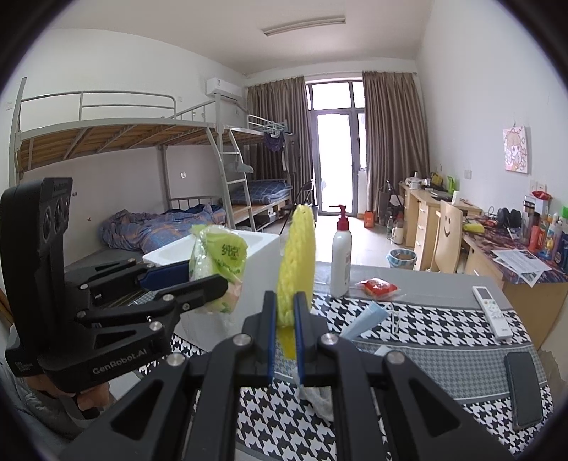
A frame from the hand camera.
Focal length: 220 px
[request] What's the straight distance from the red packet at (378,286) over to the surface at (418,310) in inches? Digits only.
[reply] 4.2
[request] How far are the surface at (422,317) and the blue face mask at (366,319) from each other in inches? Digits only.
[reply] 6.7
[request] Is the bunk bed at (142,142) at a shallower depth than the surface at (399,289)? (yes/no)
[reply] no
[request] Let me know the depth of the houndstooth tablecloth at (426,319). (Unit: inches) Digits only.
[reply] 13.6
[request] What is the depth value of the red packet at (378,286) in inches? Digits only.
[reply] 17.3
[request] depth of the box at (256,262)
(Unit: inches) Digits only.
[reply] 12.4
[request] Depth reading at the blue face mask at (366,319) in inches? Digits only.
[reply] 11.6
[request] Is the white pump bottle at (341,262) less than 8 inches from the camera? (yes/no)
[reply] no
